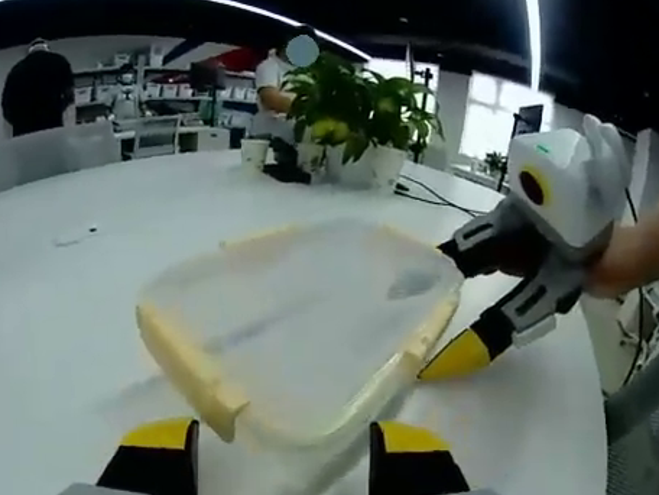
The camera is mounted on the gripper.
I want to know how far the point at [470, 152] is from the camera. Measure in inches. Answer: 202.4 inches.
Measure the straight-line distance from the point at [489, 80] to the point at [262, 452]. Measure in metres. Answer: 6.434 metres.
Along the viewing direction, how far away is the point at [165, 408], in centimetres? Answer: 13.0 centimetres.
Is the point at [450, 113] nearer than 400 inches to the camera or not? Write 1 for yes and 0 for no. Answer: 1
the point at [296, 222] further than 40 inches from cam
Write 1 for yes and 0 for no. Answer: 0
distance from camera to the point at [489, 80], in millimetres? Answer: 4630 millimetres.
